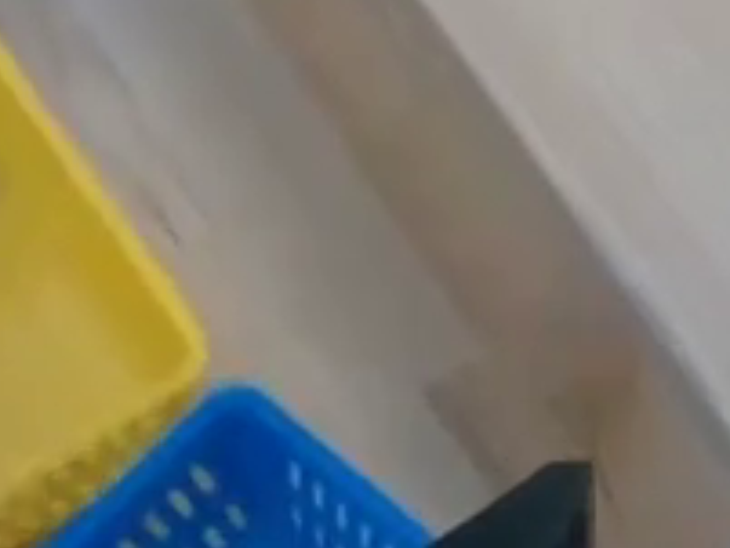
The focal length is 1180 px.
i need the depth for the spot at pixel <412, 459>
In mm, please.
318 mm.
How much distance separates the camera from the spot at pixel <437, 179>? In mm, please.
355 mm.
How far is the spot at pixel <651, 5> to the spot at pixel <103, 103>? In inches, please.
8.5 in.
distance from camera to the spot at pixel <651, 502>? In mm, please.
305 mm.
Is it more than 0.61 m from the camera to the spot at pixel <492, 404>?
No.
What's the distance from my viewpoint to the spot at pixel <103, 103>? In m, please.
0.376 m.
